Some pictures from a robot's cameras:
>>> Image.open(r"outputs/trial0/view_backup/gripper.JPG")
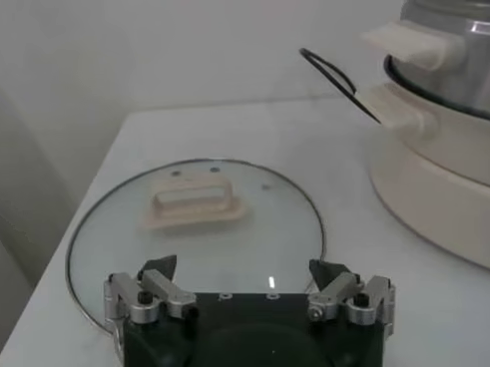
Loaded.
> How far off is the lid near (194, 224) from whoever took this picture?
378 mm
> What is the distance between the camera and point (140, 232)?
371 mm
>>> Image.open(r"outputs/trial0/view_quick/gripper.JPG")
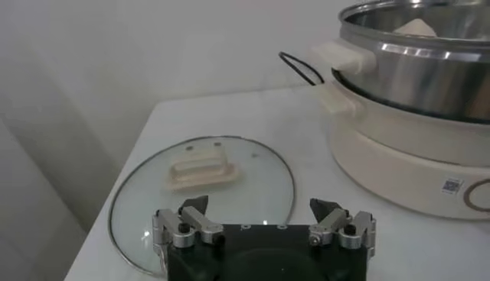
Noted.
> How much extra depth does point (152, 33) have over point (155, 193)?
175 mm
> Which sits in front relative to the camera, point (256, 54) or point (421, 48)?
Point (421, 48)
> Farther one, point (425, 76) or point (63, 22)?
Point (63, 22)
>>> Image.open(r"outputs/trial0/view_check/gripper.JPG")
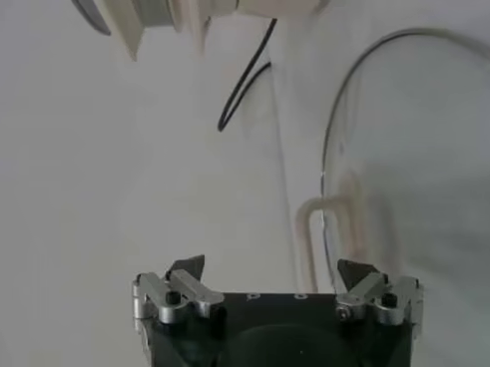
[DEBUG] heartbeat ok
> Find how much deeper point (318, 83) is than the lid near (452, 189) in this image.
188 mm
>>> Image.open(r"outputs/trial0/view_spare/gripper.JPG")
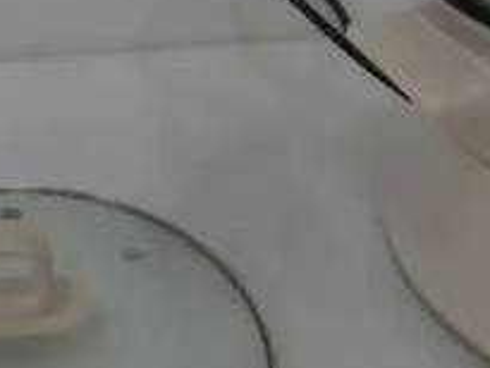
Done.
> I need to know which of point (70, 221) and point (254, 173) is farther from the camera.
Point (254, 173)
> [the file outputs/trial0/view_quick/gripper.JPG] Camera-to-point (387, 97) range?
293 mm
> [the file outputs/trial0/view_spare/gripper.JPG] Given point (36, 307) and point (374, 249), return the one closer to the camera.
Point (36, 307)
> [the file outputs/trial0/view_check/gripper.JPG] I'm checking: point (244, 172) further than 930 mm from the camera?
Nope
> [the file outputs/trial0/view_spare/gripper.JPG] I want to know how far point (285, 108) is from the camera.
578 mm
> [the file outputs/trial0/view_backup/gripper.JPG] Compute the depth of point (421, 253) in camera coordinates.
349 mm
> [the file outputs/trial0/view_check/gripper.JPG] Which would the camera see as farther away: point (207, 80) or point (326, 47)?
Point (207, 80)
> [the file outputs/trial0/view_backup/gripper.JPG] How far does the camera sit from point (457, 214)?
318 mm
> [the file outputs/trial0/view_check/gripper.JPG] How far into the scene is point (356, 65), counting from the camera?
265 mm
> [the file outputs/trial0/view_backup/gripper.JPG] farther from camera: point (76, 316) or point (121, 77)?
Point (121, 77)
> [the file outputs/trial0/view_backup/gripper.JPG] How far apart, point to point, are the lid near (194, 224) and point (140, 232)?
64 mm
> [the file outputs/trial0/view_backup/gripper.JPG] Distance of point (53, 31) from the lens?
541 mm
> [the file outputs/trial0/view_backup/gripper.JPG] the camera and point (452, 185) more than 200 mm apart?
Yep
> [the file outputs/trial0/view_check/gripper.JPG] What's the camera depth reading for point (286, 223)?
564 mm
